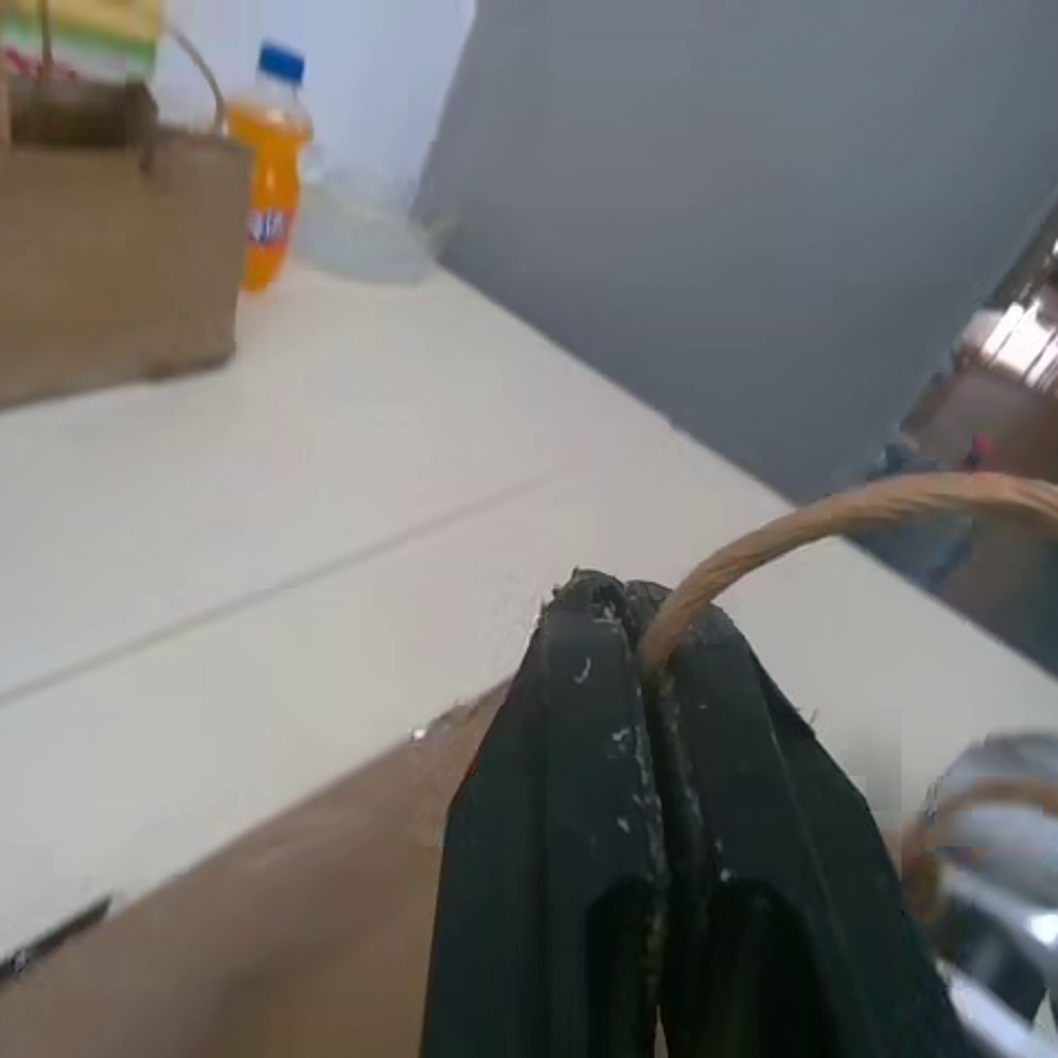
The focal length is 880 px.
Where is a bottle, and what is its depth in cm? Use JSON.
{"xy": [267, 120], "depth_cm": 54.7}
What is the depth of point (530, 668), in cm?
7.6
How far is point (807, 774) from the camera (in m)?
0.068
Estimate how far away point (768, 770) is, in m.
0.064
